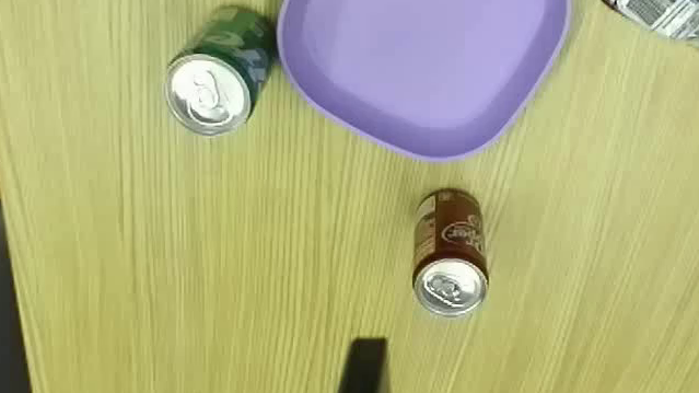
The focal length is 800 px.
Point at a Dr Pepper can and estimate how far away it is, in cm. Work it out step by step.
Position in the image: (451, 241)
Endpoints: (415, 252), (485, 252)
Size in pixels = 485 - 415 = 70 px
Real size ≈ 5.3 cm
Distance = focal length * real size / size in pixels = 800 * 5.3 / 70 = 60.6 cm
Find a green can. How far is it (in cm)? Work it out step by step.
Position in the image: (229, 67)
Endpoints: (181, 51), (261, 88)
Size in pixels = sqrt((261 - 181)^2 + (88 - 51)^2) = 88 px
Real size ≈ 5.2 cm
Distance = focal length * real size / size in pixels = 800 * 5.2 / 88 = 47.3 cm
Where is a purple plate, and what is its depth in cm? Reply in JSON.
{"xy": [426, 16], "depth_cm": 57.5}
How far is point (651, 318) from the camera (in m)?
0.733
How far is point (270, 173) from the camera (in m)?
0.648
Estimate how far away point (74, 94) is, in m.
0.609
